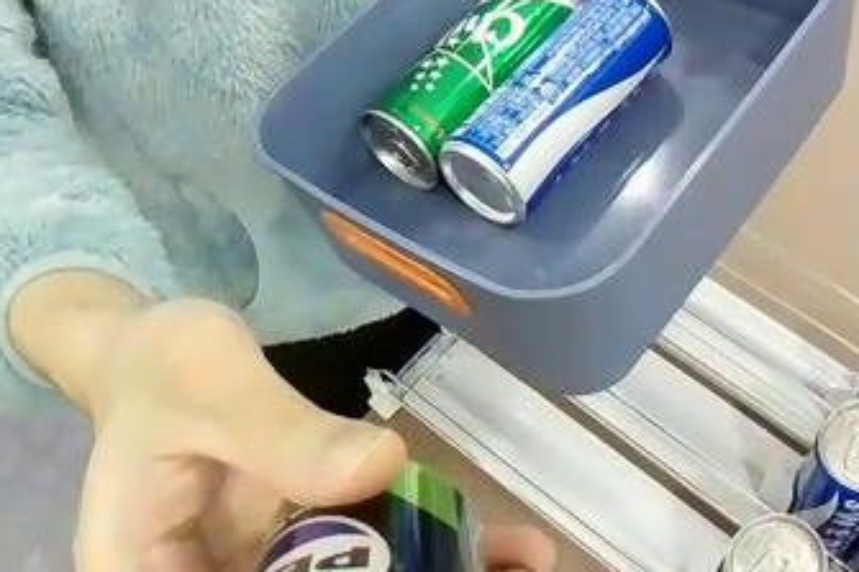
| the blue can at (542, 116) grip opening | 4.7 centimetres |
| camera-to-blue can at (542, 116) distance | 40.7 centimetres |
